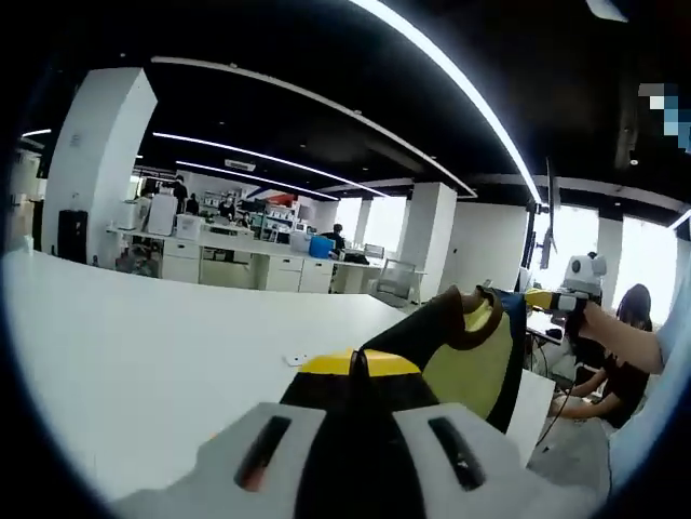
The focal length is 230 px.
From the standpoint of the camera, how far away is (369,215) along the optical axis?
18.730ft

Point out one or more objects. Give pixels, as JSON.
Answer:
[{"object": "white table", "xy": [140, 346]}, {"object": "garment", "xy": [466, 351]}]

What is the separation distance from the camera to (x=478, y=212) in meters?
4.658

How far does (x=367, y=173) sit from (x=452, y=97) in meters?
3.047

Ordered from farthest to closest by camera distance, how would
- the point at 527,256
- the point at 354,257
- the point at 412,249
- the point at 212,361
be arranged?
the point at 412,249 → the point at 354,257 → the point at 527,256 → the point at 212,361

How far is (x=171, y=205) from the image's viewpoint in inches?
63.20

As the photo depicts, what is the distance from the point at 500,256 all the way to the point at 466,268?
0.839 m

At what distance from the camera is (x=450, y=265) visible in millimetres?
5016

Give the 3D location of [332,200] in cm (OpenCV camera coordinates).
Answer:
(-61.6, -138.6, 572.2)

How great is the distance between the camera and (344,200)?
558.0cm

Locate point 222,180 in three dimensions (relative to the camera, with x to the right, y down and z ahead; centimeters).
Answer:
(-357.2, -200.0, 512.9)

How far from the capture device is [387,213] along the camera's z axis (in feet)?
18.685

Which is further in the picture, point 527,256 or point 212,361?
point 527,256

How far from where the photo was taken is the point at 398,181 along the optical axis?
4.977 metres

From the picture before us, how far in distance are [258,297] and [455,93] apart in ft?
8.693

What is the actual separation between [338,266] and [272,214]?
2.770 metres

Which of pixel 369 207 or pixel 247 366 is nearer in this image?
pixel 247 366

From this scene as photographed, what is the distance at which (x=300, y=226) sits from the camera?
523.8cm
